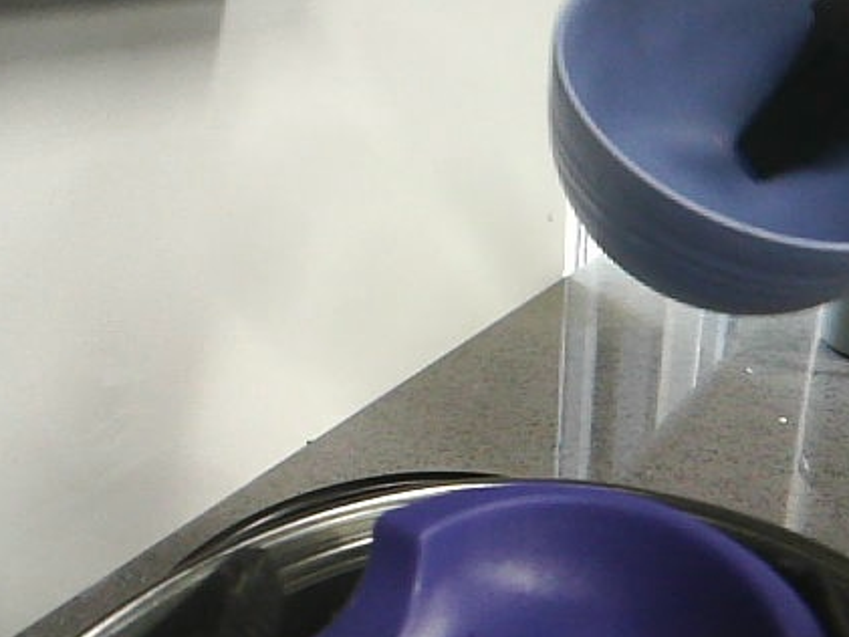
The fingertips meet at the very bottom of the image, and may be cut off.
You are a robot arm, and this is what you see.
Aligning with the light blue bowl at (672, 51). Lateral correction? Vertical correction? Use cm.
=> right by 6.2 cm, up by 4.2 cm
